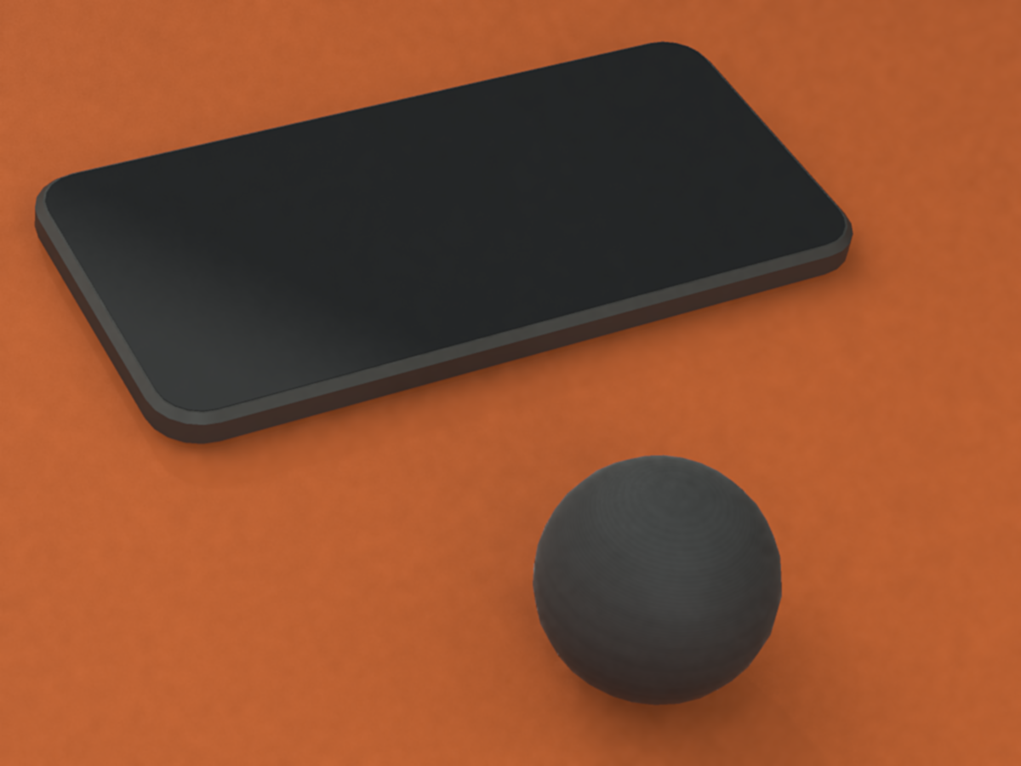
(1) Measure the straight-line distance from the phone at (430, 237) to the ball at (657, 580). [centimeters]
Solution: 12.4 centimeters.
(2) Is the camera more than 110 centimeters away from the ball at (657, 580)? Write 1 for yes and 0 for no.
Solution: 0
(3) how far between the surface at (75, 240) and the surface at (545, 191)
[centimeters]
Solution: 9.8 centimeters.
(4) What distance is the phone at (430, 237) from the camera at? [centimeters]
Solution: 54.7 centimeters.
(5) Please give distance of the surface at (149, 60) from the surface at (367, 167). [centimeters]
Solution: 6.3 centimeters.
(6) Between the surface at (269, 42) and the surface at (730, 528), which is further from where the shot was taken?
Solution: The surface at (269, 42).
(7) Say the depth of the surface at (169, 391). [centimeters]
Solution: 50.5 centimeters.
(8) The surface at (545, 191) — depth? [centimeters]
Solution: 56.2 centimeters.
